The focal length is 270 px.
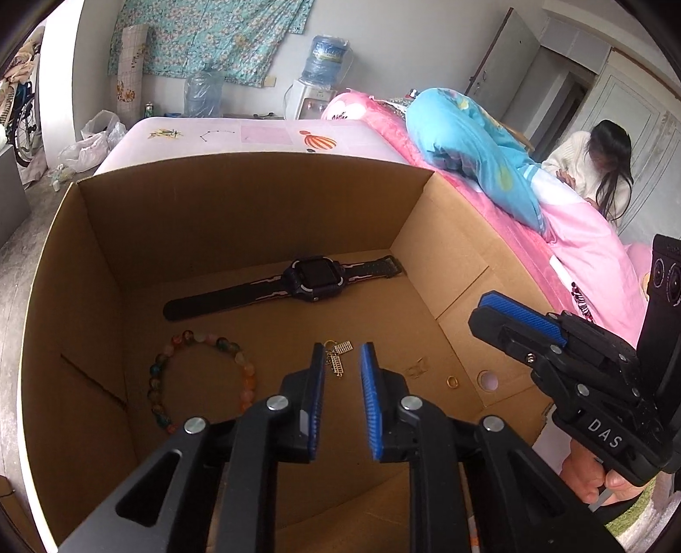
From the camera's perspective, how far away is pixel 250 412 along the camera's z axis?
0.230 ft

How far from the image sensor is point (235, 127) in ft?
1.424

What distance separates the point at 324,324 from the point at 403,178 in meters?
0.148

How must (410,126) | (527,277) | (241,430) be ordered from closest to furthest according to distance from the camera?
(241,430)
(527,277)
(410,126)

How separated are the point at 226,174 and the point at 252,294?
9.9cm

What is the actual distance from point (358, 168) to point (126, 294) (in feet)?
0.722

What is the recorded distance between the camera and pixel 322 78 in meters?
1.469

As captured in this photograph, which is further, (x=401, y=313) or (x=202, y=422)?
(x=401, y=313)

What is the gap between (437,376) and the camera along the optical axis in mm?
220

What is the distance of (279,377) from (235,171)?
146mm

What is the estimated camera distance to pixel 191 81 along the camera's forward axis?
1.169 meters

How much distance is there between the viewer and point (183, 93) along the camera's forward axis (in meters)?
1.251

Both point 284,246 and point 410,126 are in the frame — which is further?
point 410,126

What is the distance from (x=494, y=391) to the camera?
0.668ft

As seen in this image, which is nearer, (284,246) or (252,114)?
(284,246)

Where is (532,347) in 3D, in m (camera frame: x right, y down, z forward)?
(0.091, 0.032, 0.100)

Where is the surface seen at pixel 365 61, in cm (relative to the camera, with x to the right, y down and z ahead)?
(19.0, -161.8, 152.1)

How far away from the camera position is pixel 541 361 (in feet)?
0.304

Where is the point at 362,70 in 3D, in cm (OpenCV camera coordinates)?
(16.9, -156.5, 157.7)

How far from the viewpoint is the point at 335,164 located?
188 mm

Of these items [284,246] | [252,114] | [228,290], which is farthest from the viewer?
[252,114]

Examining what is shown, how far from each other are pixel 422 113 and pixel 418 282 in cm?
38.8

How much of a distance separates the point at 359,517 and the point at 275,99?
222.1cm
